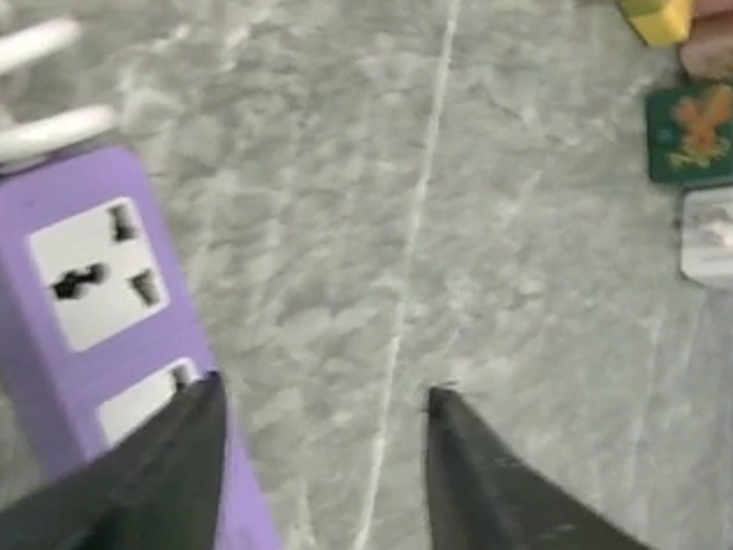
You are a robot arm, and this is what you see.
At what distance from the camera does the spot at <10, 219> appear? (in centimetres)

22.8 cm

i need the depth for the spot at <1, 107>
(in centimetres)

24.1 cm

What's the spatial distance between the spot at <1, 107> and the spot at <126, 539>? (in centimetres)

18.6 cm

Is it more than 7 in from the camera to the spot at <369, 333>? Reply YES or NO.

YES

